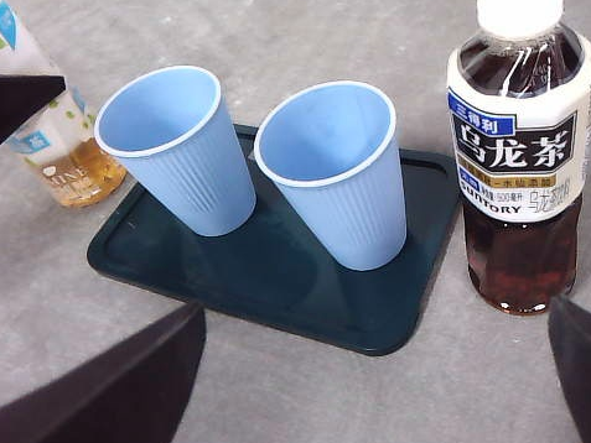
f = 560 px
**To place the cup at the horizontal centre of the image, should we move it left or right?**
right

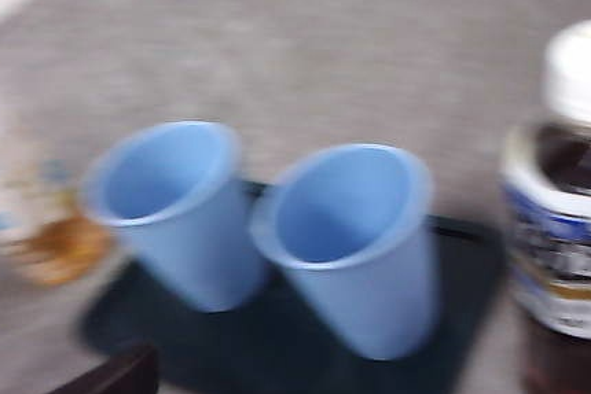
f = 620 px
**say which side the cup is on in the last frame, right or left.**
left

